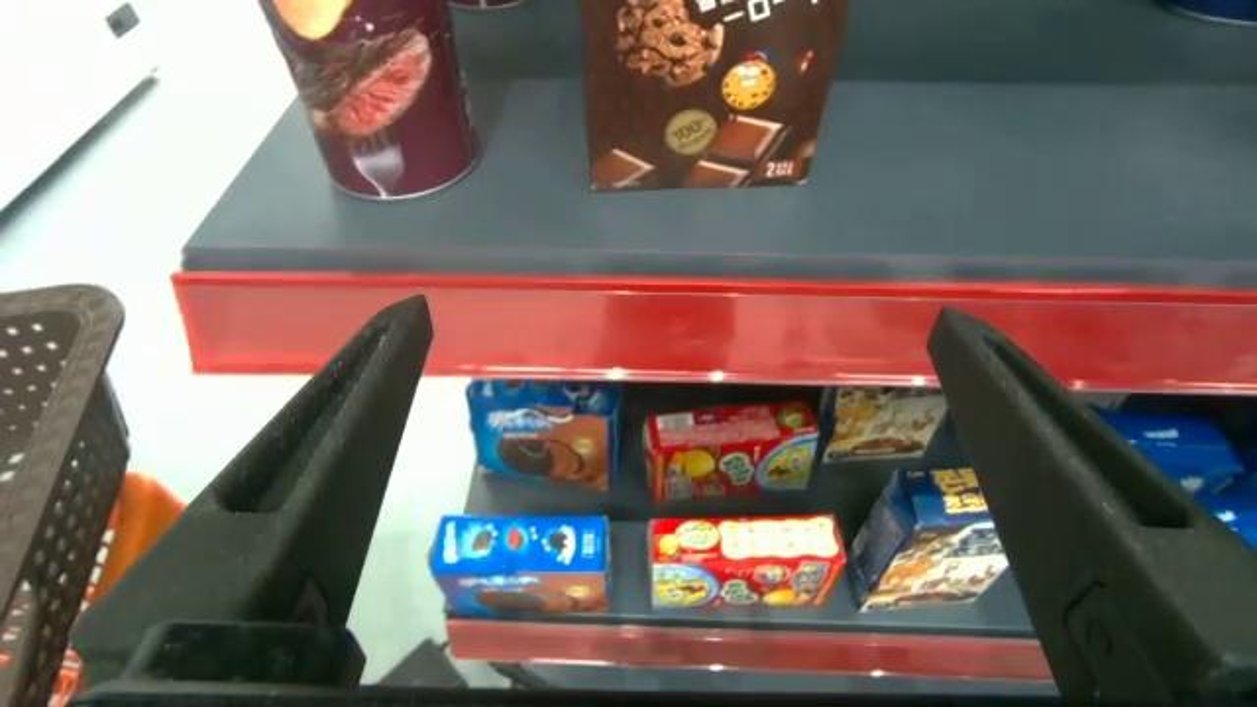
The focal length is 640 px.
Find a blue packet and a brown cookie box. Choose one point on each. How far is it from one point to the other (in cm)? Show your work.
Blue packet: pixel (543, 423), depth ~ 57.7 cm
Brown cookie box: pixel (710, 69), depth ~ 22.2 cm
Offset in the image plane ~ 18.8 cm
Depth offset = 57.7 - 22.2 = 35.5 cm
Total distance = sqrt(offset in the image plane**2 + depth offset**2) = sqrt(18.8**2 + 35.5**2) = 40.2 cm
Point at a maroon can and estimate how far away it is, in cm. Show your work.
Location: (368, 48)
Opposite edges: (306, 105), (457, 72)
Apparent span = sqrt((457 - 306)**2 + (105 - 72)**2) = 155 px
Actual span ~ 5.5 cm
Distance from the camera = focal length * actual span / apparent span = 640 * 5.5 / 155 = 22.7 cm
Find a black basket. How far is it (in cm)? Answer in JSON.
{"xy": [63, 429], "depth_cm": 26.1}
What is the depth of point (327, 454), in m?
0.089
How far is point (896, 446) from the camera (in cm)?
62.2
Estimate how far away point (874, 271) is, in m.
0.231
